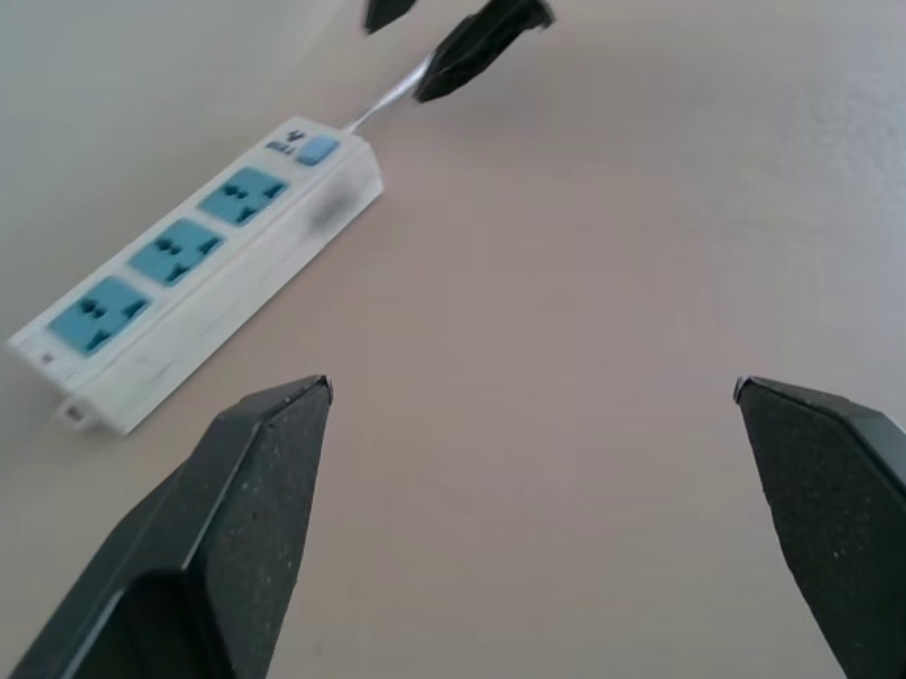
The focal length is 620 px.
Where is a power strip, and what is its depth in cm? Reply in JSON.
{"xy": [132, 332], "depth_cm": 25.5}
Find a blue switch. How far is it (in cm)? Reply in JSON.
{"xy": [319, 146], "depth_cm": 31.1}
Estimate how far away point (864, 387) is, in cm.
22.9
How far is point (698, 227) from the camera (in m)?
0.290
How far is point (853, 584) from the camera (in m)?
0.072
